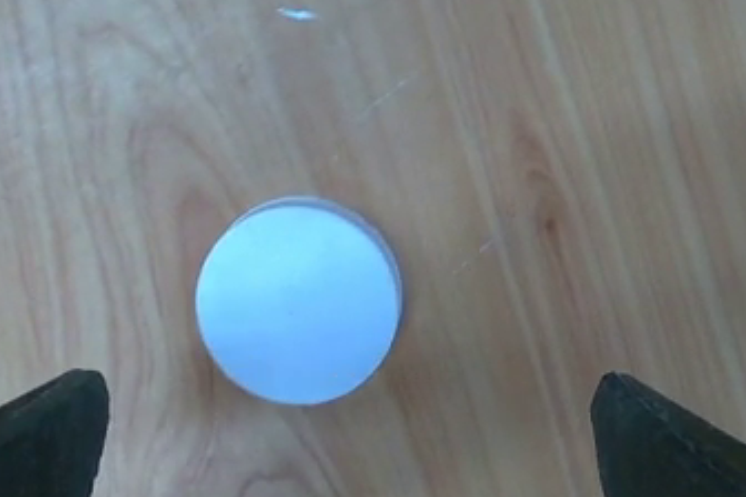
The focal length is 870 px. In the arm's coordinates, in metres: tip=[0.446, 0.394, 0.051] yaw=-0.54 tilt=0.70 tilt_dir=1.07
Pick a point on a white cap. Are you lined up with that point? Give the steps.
White cap: pixel (298, 300)
Spot straight below the gripper: (353, 370)
Error right in the picture ≈ -0.010 m
Error up in the picture ≈ 0.013 m
Picture right, in the arm's axes = (cos(yaw), sin(yaw)) = (cos(-0.54), sin(-0.54)) = (0.858, -0.514)
Picture up, in the arm's axes = (-sin(yaw), cos(yaw)) = (0.514, 0.858)
Move = error right · picture right + error up · picture up = -0.010 · (0.858, -0.514) + 0.013 · (0.514, 0.858) = (-0.002, 0.016) m
Target = tip + move = (0.446, 0.394) + (-0.002, 0.016) = (0.444, 0.410) m
Length of the move = √((-0.002)² + 0.016²) = 0.016 m
Lined up (within 0.02 m)? 0.016 < 0.02, so yes
